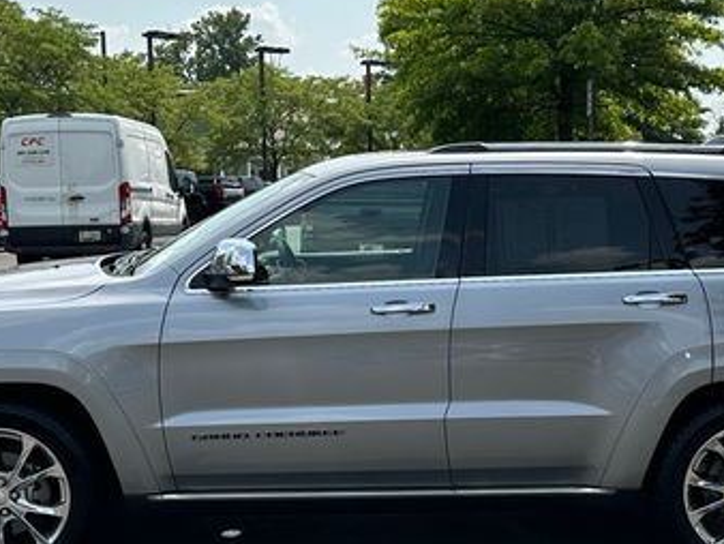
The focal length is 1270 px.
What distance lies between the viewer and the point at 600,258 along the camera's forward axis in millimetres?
5057

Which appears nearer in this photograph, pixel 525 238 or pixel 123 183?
pixel 525 238

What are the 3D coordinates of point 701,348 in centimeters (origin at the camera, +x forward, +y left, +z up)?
(488, -132, -29)

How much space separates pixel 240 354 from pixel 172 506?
2.17 feet

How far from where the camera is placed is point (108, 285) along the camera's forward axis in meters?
5.06

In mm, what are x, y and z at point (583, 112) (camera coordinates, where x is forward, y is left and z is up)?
(26741, -4677, 3362)

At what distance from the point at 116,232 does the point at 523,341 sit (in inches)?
588

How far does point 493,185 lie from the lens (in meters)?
5.14

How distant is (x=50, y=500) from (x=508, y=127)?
2273cm

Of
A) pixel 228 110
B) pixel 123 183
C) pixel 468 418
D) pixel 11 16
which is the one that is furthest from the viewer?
pixel 228 110

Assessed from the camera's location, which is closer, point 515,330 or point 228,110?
point 515,330

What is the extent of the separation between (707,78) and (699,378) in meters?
22.1

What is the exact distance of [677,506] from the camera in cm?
491

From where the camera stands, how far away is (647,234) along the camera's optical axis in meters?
5.09

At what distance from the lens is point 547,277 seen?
16.4 feet

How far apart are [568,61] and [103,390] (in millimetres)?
20484

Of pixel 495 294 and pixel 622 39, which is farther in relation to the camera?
pixel 622 39

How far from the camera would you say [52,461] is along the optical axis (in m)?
4.98

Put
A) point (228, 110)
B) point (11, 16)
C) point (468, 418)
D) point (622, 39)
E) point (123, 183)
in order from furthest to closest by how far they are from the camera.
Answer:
point (228, 110) → point (11, 16) → point (622, 39) → point (123, 183) → point (468, 418)

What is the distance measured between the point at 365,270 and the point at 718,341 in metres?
1.41

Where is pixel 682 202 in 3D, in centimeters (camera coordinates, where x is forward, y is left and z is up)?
(513, -130, 28)

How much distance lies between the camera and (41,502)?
503 cm

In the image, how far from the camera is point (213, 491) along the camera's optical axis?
16.3 feet
